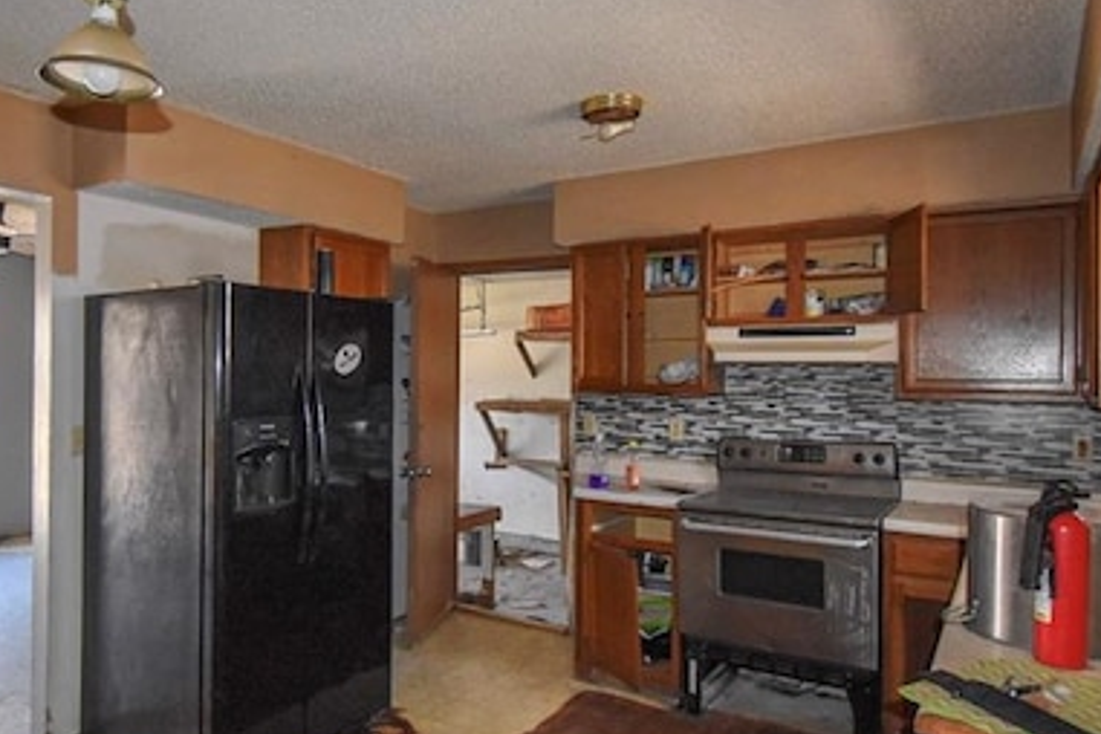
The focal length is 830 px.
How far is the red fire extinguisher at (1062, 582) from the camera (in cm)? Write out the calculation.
Endpoints: (1064, 511), (1062, 670)
True size ≈ 32.1 cm
Apparent size = √((1064 − 1062)² + (670 − 511)²) = 159 px
Distance from the camera = focal length × true size / apparent size = 830 × 32.1 / 159 = 167.6 cm
